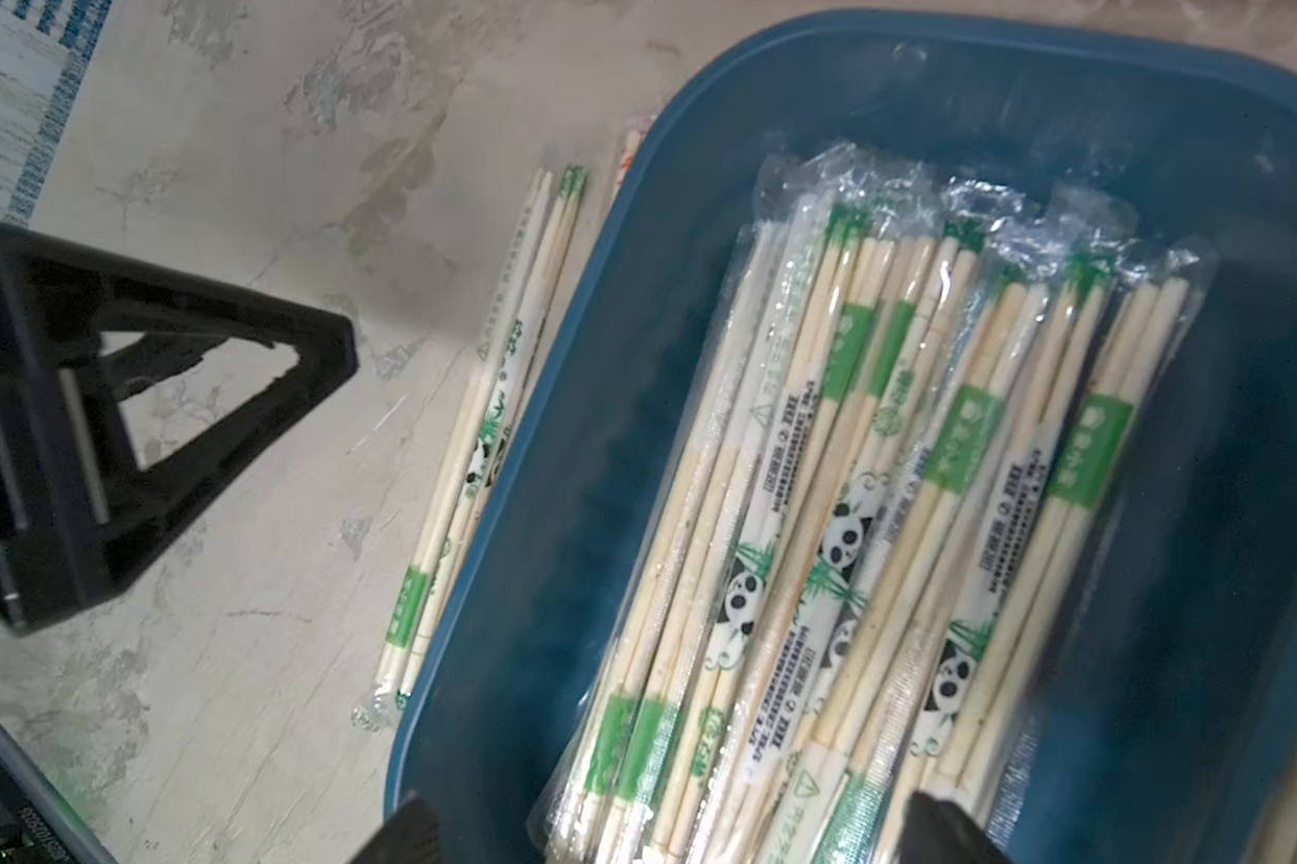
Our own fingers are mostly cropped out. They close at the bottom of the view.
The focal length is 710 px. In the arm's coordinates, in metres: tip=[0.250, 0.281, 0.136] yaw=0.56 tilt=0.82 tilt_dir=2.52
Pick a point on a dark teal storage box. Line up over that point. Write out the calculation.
Dark teal storage box: pixel (1276, 426)
Going straight down, the gripper lands at: (827, 771)
Gap right in the image ≈ 0.107 m
Gap up in the image ≈ 0.073 m
Image right, in the arm's axes = (cos(yaw), sin(yaw)) = (cos(0.56), sin(0.56)) = (0.847, 0.531)
Image up, in the arm's axes = (-sin(yaw), cos(yaw)) = (-0.531, 0.847)
Move = gap right × image right + gap up × image up = 0.107 × (0.847, 0.531) + 0.073 × (-0.531, 0.847) = (0.052, 0.119) m
New position = tip + move = (0.250, 0.281) + (0.052, 0.119) = (0.302, 0.400) m
Length of the move = √(0.052² + 0.119²) = 0.130 m
Lined up before moving (within 0.02 m)? 0.130 ≥ 0.02, so no
